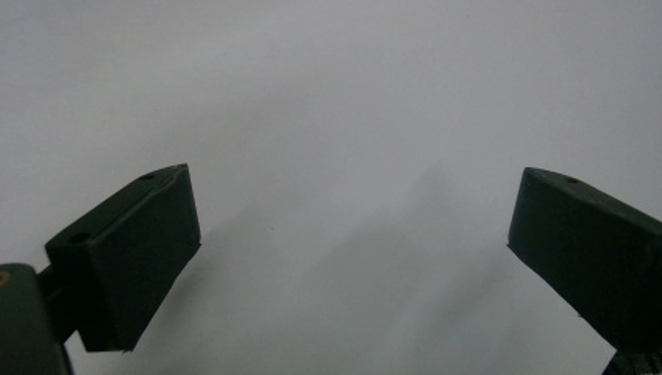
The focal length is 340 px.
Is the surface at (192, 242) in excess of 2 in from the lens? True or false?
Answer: True.
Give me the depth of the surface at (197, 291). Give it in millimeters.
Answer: Around 103 mm.
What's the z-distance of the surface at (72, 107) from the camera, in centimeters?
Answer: Around 12.5 cm.
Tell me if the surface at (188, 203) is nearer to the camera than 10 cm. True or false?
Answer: True.
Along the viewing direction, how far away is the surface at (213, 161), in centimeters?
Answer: Around 12.3 cm.
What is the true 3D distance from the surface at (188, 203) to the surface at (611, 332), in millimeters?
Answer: Around 99 mm.
